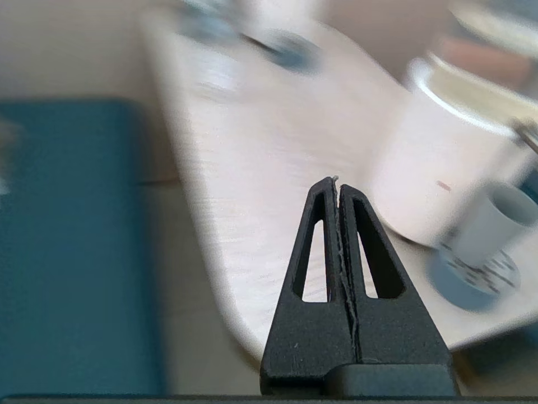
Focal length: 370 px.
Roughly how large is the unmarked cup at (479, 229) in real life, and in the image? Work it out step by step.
Actual span ~ 13.0 cm
Opposite edges: (451, 251), (525, 194)
Span in pixels = sqrt((525 - 451)**2 + (251 - 194)**2) = 93 px
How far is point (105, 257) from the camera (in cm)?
82.3
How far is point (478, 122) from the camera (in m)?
0.459
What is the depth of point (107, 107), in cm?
124.6
